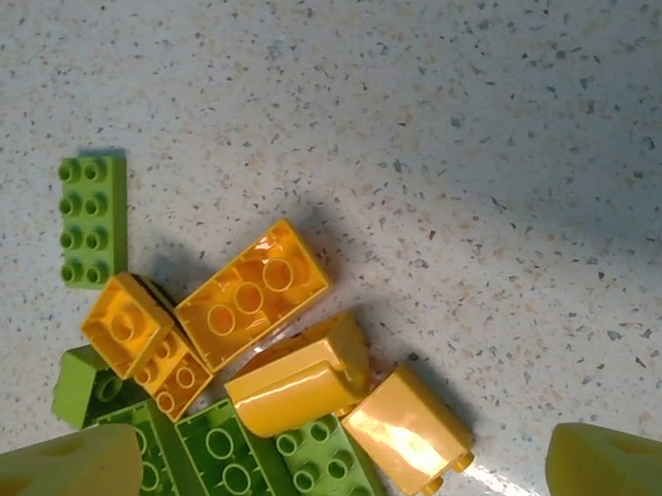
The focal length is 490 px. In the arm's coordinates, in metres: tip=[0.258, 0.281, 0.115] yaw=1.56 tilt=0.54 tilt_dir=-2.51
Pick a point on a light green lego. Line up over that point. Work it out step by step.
Light green lego: pixel (88, 392)
Where the gripper would land: (432, 346)
Error right in the image ≈ -0.144 m
Error up in the image ≈ -0.023 m
Image right, in the arm's axes = (cos(yaw), sin(yaw)) = (cos(1.56), sin(1.56)) = (0.011, 1.000)
Image up, in the arm's axes = (-sin(yaw), cos(yaw)) = (-1.000, 0.011)
Move = error right · image right + error up · image up = -0.144 · (0.011, 1.000) + (-0.023) · (-1.000, 0.011) = (0.021, -0.144) m
Goal = tip + move = (0.258, 0.281) + (0.021, -0.144) = (0.279, 0.137) m
Distance to move = √(0.021² + (-0.144)²) = 0.146 m
Lined up already (within 0.02 m)? 0.146 ≥ 0.02, so no
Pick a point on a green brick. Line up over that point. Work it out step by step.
Green brick: pixel (239, 465)
Where the gripper would land: (432, 346)
Error right in the image ≈ -0.075 m
Error up in the image ≈ -0.050 m
Image right, in the arm's axes = (cos(yaw), sin(yaw)) = (cos(1.56), sin(1.56)) = (0.011, 1.000)
Image up, in the arm's axes = (-sin(yaw), cos(yaw)) = (-1.000, 0.011)
Move = error right · image right + error up · image up = -0.075 · (0.011, 1.000) + (-0.050) · (-1.000, 0.011) = (0.049, -0.076) m
Goal = tip + move = (0.258, 0.281) + (0.049, -0.076) = (0.307, 0.205) m
Distance to move = √(0.049² + (-0.076)²) = 0.090 m
Lined up already (within 0.02 m)? 0.090 ≥ 0.02, so no
